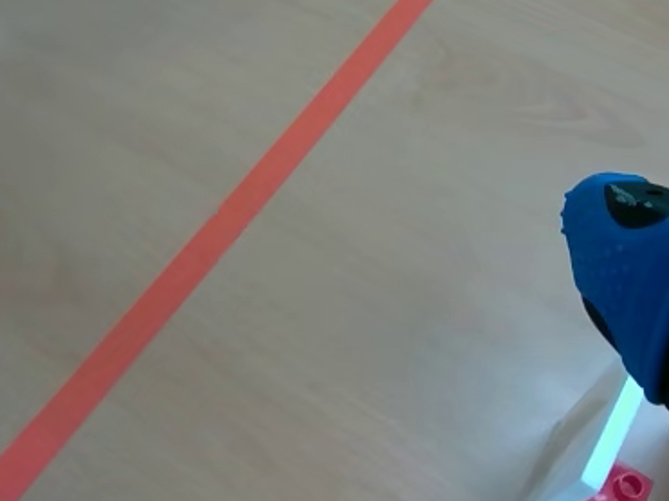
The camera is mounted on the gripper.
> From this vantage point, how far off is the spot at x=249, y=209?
375 millimetres
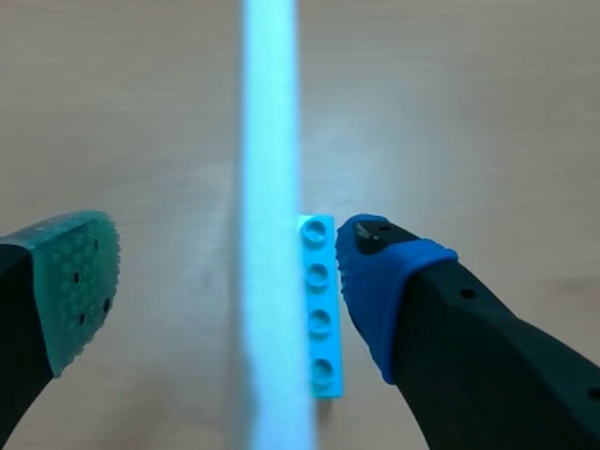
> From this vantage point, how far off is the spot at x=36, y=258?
104 millimetres
